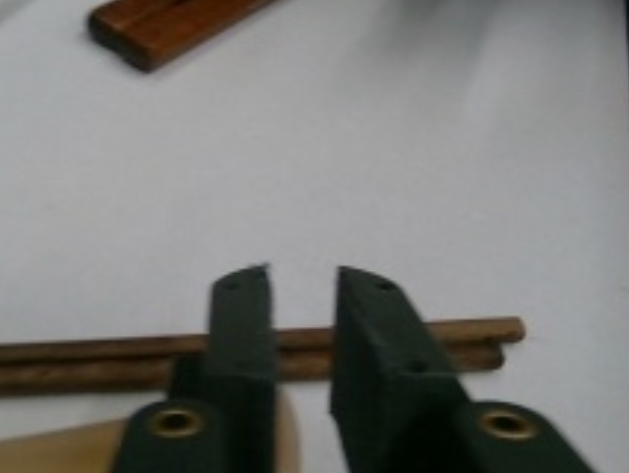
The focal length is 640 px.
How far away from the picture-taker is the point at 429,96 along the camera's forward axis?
25.7cm

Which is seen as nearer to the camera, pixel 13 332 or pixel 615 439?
pixel 13 332

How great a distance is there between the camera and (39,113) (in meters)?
0.200

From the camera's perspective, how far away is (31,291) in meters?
0.157

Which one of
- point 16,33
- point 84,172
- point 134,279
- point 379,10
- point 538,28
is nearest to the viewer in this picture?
point 134,279

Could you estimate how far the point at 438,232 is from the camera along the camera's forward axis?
20.8 cm

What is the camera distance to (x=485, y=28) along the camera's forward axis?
30.4cm

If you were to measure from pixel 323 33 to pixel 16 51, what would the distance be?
0.394 ft

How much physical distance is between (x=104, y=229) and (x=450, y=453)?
0.130 m

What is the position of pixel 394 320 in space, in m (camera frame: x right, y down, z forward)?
(0.011, 0.012, 0.090)

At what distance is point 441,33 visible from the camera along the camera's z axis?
0.956 ft

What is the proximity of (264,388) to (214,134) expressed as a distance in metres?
0.150

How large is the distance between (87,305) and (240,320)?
85mm

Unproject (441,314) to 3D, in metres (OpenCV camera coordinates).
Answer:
(0.035, 0.022, 0.185)

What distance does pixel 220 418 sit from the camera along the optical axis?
7.0 centimetres

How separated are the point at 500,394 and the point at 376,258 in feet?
0.168

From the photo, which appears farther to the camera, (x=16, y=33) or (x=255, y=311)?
(x=16, y=33)

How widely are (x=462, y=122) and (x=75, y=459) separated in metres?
0.192

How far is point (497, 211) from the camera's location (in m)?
0.221

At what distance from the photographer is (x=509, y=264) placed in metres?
0.205

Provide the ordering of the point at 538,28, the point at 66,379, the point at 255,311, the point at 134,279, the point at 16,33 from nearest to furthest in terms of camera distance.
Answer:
the point at 255,311 → the point at 66,379 → the point at 134,279 → the point at 16,33 → the point at 538,28

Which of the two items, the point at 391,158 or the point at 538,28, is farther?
the point at 538,28

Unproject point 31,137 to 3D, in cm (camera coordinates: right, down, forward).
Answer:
(-8.8, -3.1, 19.3)
